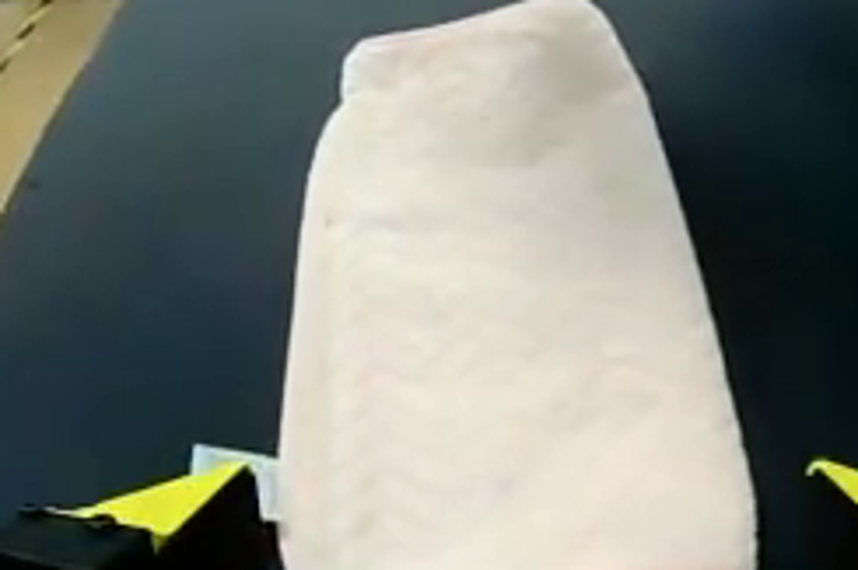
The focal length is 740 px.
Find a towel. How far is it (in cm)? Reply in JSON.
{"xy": [509, 428], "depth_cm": 29.6}
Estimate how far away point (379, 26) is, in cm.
51.5
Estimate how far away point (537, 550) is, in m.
0.254
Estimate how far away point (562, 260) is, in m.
0.357
